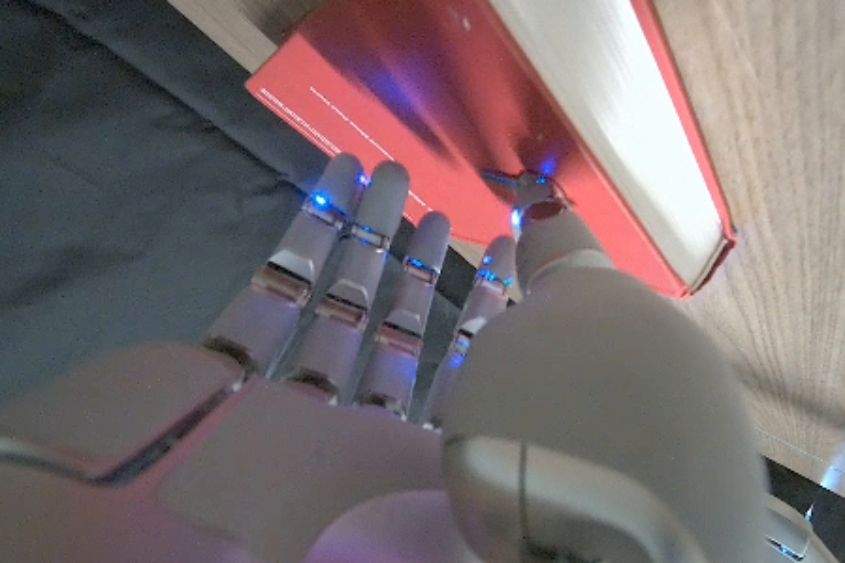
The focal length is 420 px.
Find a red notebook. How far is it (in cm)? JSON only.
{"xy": [475, 63], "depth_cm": 11.6}
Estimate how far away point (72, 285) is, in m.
0.363
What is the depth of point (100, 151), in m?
0.344
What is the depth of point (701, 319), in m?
0.298
